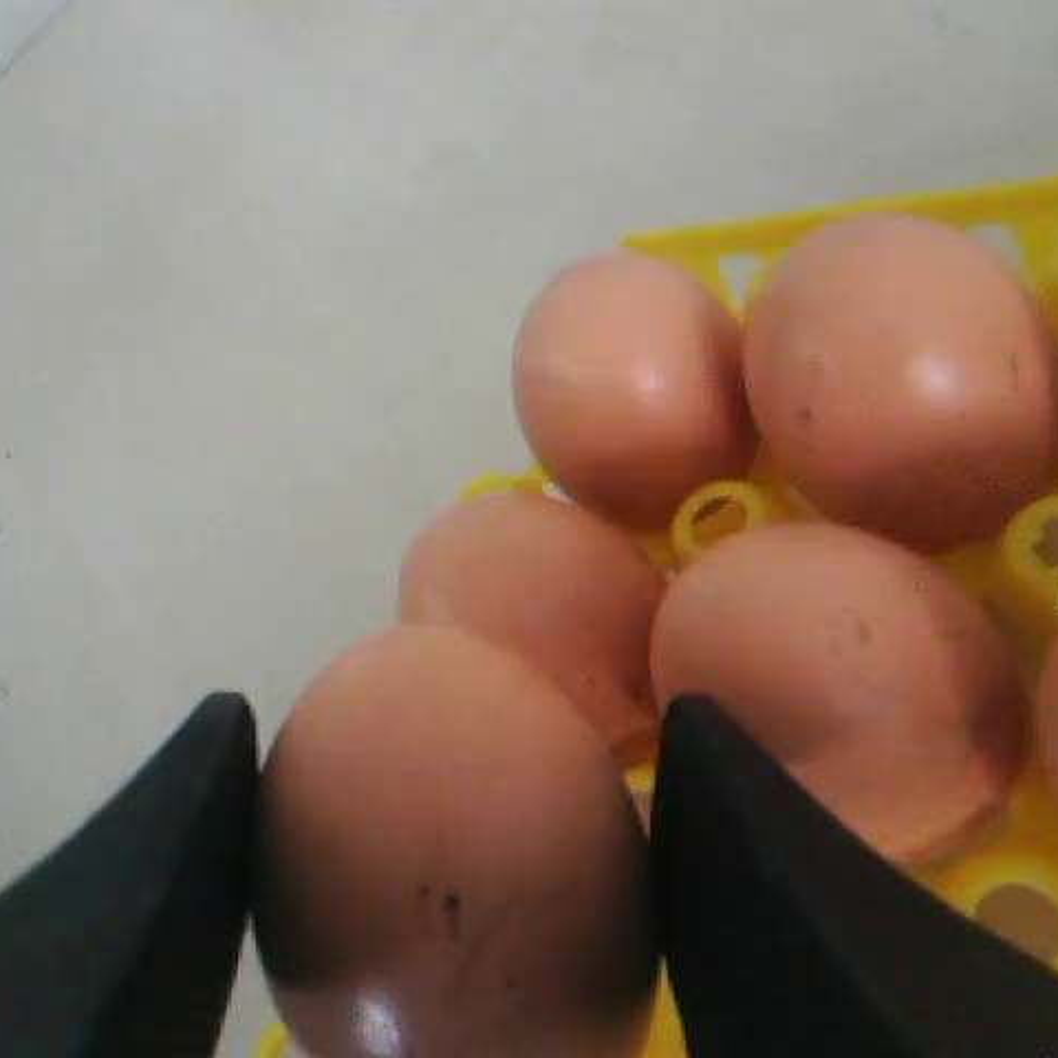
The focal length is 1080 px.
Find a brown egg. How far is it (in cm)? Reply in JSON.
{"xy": [455, 909], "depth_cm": 9.4}
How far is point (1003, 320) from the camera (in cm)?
14.7
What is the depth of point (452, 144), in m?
0.36
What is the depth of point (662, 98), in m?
0.32
